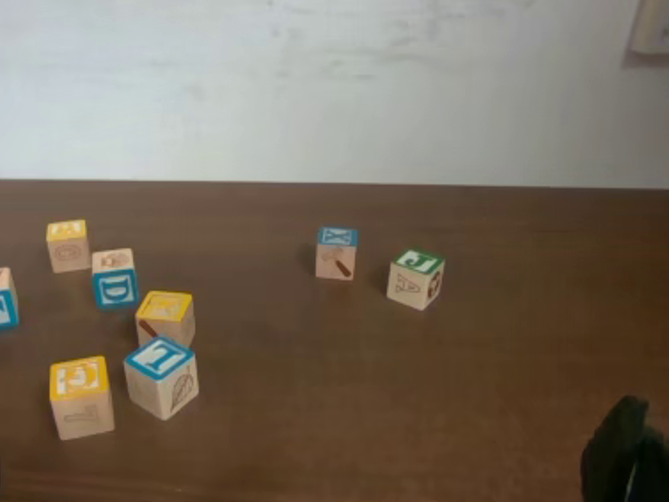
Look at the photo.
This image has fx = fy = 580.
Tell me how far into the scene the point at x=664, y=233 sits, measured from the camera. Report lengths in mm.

583 millimeters

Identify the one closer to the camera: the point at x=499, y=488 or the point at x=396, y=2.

The point at x=499, y=488

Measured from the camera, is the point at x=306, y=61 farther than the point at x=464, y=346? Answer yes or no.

Yes

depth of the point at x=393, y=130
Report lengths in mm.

622 millimeters

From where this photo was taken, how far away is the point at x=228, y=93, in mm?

583 millimeters

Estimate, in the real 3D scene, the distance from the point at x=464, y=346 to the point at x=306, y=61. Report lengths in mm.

328 millimeters

